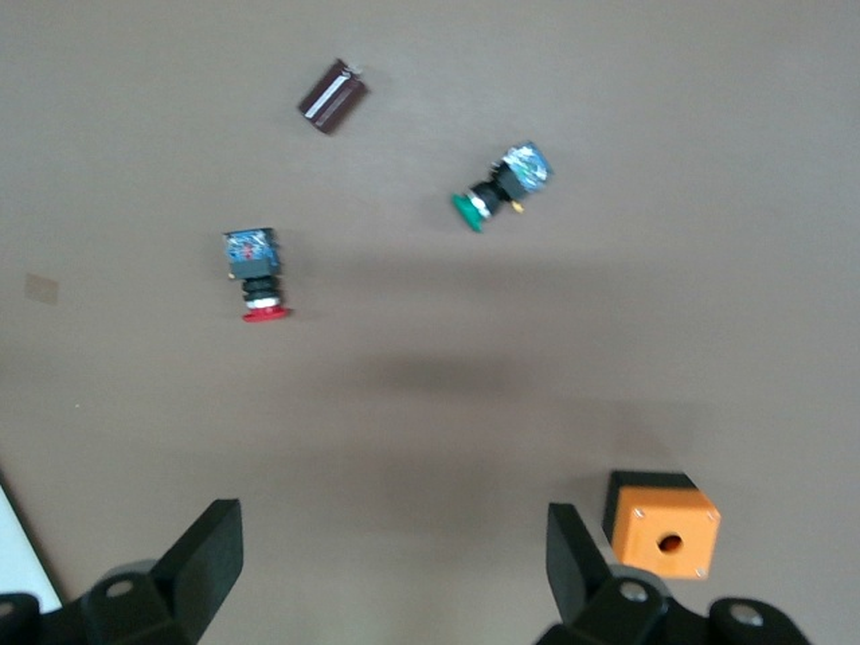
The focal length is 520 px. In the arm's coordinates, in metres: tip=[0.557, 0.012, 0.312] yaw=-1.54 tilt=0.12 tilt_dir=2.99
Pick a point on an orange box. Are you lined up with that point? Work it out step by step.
Orange box: at (661, 523)
Where the gripper would land: (425, 308)
Error right in the image: about 0.207 m
Error up in the image: about -0.183 m
Image right, in the arm's axes = (cos(yaw), sin(yaw)) = (cos(-1.54), sin(-1.54)) = (0.031, -1.000)
Image up, in the arm's axes = (-sin(yaw), cos(yaw)) = (1.000, 0.031)
Move = error right * image right + error up * image up = 0.207 * (0.031, -1.000) + (-0.183) * (1.000, 0.031) = (-0.177, -0.213) m
Goal = tip + move = (0.557, 0.012) + (-0.177, -0.213) = (0.380, -0.201) m
Length of the move = sqrt((-0.177)^2 + (-0.213)^2) = 0.277 m
Lined up (within 0.02 m)? 0.277 >= 0.02, so no
